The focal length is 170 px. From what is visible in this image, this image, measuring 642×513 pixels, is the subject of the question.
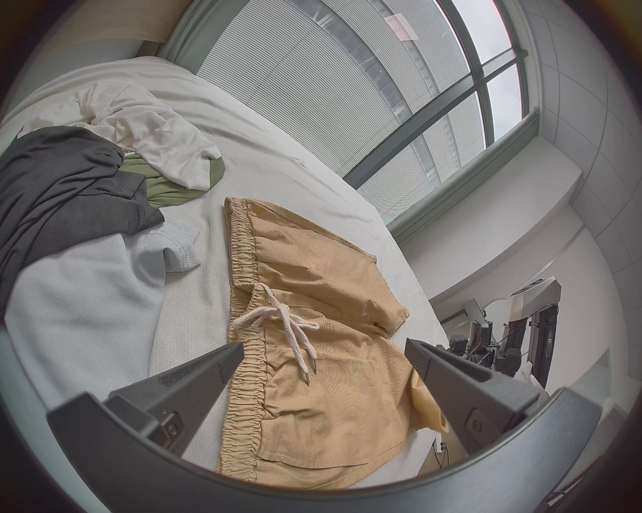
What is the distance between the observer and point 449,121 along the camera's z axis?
101.9 cm

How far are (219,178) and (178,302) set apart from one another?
0.217 meters

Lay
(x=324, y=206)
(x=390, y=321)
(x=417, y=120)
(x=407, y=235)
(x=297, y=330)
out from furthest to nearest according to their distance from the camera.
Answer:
(x=407, y=235) → (x=417, y=120) → (x=324, y=206) → (x=390, y=321) → (x=297, y=330)

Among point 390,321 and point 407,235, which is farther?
point 407,235

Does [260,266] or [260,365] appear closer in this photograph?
[260,365]

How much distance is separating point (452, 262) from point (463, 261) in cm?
13.1

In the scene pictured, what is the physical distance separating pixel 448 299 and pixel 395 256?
1.708m

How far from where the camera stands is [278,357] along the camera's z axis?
0.152m

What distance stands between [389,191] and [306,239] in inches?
58.65

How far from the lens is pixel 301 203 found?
422mm

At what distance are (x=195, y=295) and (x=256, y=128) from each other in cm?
66.1

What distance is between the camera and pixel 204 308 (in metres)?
0.145

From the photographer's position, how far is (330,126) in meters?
1.046

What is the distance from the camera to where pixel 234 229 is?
7.70 inches

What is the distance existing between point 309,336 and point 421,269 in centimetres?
202.2

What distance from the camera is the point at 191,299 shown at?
14.0 centimetres

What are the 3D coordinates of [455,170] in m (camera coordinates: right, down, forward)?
(1.410, -0.907, 1.423)

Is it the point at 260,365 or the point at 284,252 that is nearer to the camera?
the point at 260,365

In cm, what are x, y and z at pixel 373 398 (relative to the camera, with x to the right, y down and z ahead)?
(8.1, 22.1, 21.5)

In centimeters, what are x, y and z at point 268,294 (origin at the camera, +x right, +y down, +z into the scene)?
(-5.4, 3.8, 16.9)

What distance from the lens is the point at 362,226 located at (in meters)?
0.749

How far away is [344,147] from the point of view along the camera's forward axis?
1.206m

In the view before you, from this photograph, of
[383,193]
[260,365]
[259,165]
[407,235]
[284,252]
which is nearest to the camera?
[260,365]
